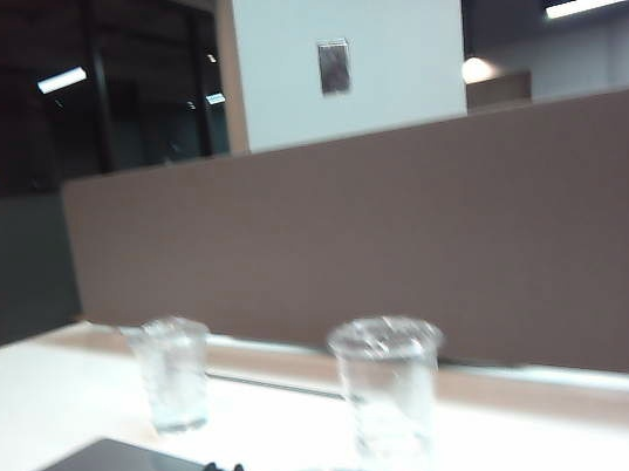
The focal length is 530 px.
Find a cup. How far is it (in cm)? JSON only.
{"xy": [168, 346], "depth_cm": 60.3}
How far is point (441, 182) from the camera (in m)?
0.66
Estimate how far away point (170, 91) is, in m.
3.92
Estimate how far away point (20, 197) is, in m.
3.29
